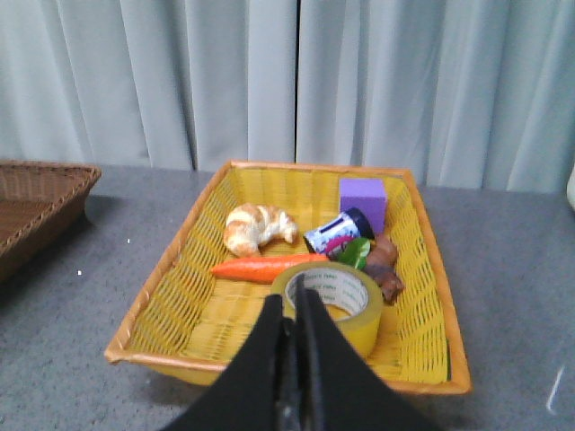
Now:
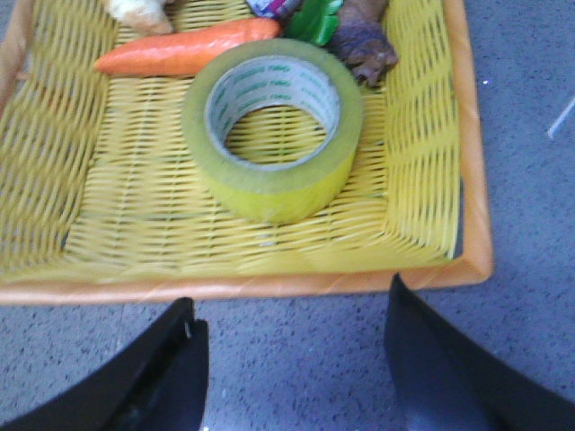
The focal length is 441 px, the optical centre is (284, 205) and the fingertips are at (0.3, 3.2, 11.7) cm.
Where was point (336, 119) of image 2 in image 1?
[365, 302]
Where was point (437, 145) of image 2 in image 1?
[431, 326]
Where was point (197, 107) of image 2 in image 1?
[280, 286]
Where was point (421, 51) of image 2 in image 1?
[418, 280]
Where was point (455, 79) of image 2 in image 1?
[438, 288]
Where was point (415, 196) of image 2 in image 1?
[419, 358]
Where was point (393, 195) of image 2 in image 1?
[405, 361]
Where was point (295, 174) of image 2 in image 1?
[340, 324]
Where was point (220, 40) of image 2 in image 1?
[294, 261]
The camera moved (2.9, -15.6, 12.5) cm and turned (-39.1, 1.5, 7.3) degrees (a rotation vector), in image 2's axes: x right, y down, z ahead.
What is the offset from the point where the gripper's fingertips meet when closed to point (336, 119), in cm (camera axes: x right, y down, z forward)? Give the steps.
Match in image 1: (365, 302)
Lens distortion: small
Without the rotation = (365, 302) rotated by (39.1, -1.5, -7.3) degrees = (352, -28)
Parallax in y = -28 - 119 = -147 px
Pixels from centre = -28 - 205 = -233 px
Depth = (focal length * move down - pixels from centre * move ahead) / parallax = (441 * (-15.6) - (-233) * 12.5) / (-147) = (-6879.6 - (-2912.5)) / (-147) = -3967.1 / (-147) = 27.0 cm
Right of the camera = (x - centre x) * depth / focal length = (336 - 284) * 27.0 / 441 = 3.2 cm
Down from the camera = (y - centre y) * depth / focal length = (119 - 205) * 27.0 / 441 = -5.3 cm
Offset = (right, down, depth) - fingertips = (3.2, -5.3, 27.0) - (0.3, 3.2, 11.7) = (2.9, -8.5, 15.3) cm
Between the fingers? no
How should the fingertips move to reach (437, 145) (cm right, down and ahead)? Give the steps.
Match in image 1: (431, 326)
Lens distortion: small
Without the rotation = (431, 326) rotated by (39.1, -1.5, -7.3) degrees = (422, -9)
Parallax in y = -9 - 145 = -154 px
Pixels from centre = -9 - 205 = -214 px
Depth = (focal length * move down - pixels from centre * move ahead) / parallax = (441 * (-15.6) - (-214) * 12.5) / (-154) = (-6879.6 - (-2675)) / (-154) = -4204.6 / (-154) = 27.3 cm
Right of the camera = (x - centre x) * depth / focal length = (437 - 284) * 27.3 / 441 = 9.5 cm
Down from the camera = (y - centre y) * depth / focal length = (145 - 205) * 27.3 / 441 = -3.7 cm
Offset = (right, down, depth) - fingertips = (9.5, -3.7, 27.3) - (0.3, 3.2, 11.7) = (9.2, -6.9, 15.6) cm
Between the fingers? no
